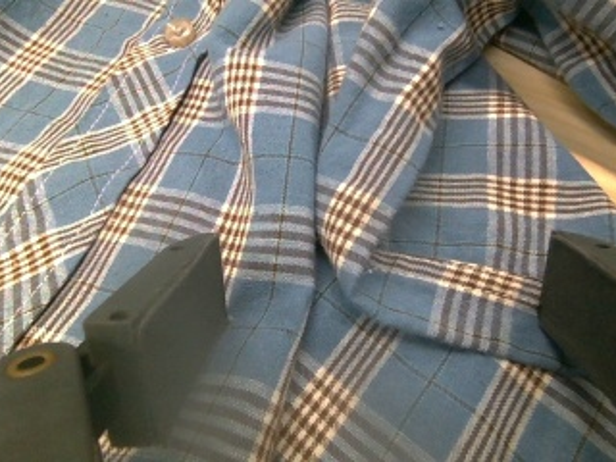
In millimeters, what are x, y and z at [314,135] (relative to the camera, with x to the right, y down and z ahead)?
(2, -25, 109)

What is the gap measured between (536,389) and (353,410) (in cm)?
4.0

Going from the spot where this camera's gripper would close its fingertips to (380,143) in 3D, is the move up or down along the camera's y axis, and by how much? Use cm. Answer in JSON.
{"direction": "up", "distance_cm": 2.9}

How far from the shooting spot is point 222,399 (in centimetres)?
8.0

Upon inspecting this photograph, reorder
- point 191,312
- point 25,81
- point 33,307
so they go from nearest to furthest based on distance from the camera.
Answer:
point 191,312 < point 33,307 < point 25,81

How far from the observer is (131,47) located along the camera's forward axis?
0.157 metres

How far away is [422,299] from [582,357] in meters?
0.034

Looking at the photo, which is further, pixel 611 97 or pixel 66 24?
pixel 66 24

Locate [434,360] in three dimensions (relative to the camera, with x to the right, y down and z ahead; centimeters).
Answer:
(2.8, 2.9, 9.1)

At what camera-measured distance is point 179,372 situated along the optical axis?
7.2cm

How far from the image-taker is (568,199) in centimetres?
10.5

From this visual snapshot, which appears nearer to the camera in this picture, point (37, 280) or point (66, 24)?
point (37, 280)

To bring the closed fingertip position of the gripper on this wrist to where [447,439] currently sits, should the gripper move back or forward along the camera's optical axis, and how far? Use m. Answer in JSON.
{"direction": "back", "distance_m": 0.028}

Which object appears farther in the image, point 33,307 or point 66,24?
point 66,24

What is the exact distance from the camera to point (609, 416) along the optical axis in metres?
0.082

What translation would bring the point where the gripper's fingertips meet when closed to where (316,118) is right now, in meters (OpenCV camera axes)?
(-0.017, -0.037, 0.001)

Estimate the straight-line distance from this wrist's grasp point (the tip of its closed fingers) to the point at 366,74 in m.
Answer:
0.049

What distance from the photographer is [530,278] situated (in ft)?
0.316

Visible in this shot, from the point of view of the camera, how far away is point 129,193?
120mm

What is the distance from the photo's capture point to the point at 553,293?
7.7cm

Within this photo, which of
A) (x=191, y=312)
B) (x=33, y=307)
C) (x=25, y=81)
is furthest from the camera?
(x=25, y=81)

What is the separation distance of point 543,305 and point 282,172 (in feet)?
0.224

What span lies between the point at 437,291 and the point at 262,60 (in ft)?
0.261

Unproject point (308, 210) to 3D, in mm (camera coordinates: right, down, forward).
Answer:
(0, -5, 102)

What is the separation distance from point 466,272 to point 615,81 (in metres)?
0.073

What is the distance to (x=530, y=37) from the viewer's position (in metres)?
0.126
